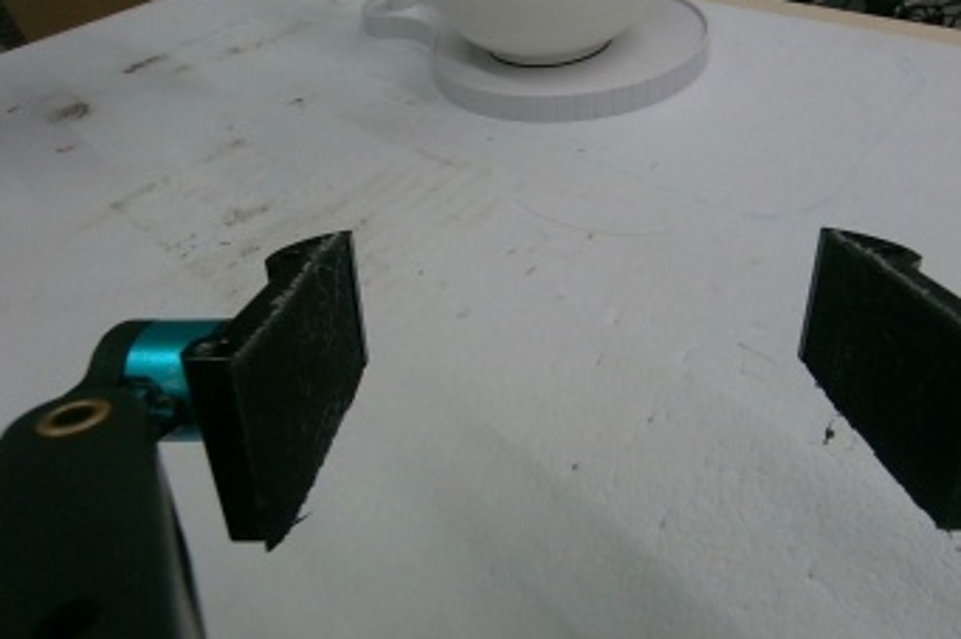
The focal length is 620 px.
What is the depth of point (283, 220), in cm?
28.2
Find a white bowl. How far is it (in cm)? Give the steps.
Location: (545, 15)
Edge pixels: (443, 14), (641, 14)
Span in pixels = 641 - 443 = 198 px
True span: about 10.3 cm
Depth = focal length * true span / span in pixels = 620 * 10.3 / 198 = 32.3 cm
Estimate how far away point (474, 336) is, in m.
0.217
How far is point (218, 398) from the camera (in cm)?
7.1
